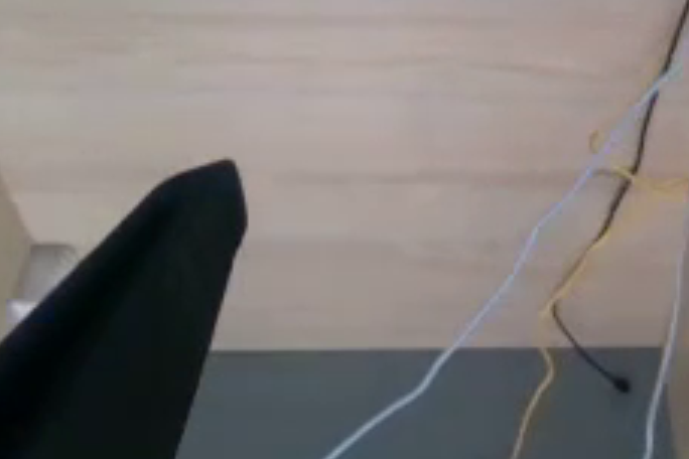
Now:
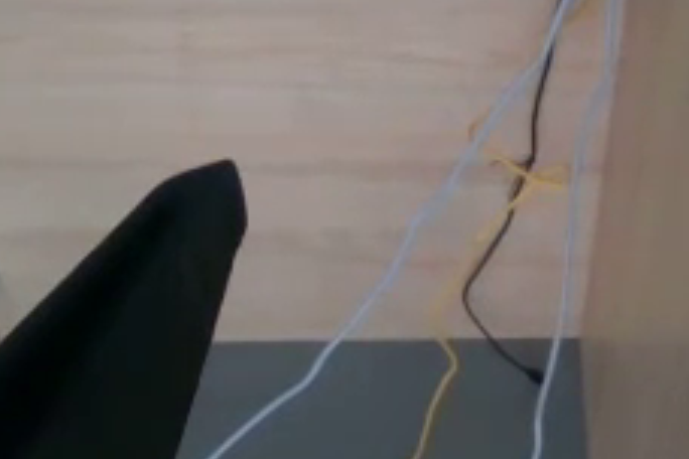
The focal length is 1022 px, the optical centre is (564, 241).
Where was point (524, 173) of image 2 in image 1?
[632, 183]
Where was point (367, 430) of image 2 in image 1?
[457, 439]
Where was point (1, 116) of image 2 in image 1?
[114, 126]
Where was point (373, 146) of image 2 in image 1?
[480, 157]
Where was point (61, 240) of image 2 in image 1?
hidden
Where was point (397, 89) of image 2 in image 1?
[510, 101]
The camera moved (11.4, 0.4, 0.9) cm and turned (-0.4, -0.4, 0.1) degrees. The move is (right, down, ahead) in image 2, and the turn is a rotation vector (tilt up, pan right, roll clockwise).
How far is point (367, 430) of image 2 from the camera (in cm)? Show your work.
Same point in image 1: (457, 439)
Lens distortion: small
Without the rotation = (457, 439) rotated by (0.4, 0.4, -0.1) degrees = (465, 432)
Disparity in x = 465 − 367 = 98 px
Pixels from centre = 465 − 564 = -99 px
Depth = (focal length × move right − pixels from centre × move ahead) ÷ disparity = (1022 × 11.4 − (-99) × 0.9) ÷ 98 = (11650.8 − (-89.1)) ÷ 98 = 11739.9 ÷ 98 = 119.8 cm
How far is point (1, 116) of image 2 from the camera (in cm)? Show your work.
Same point in image 1: (114, 126)
Lens distortion: small
Without the rotation = (114, 126) rotated by (0.4, 0.4, -0.1) degrees = (122, 120)
Disparity in x = 122 − 1 = 121 px
Pixels from centre = 122 − 564 = -442 px
Depth = (focal length × move right − pixels from centre × move ahead) ÷ disparity = (1022 × 11.4 − (-442) × 0.9) ÷ 121 = (11650.8 − (-397.8)) ÷ 121 = 12048.6 ÷ 121 = 99.6 cm
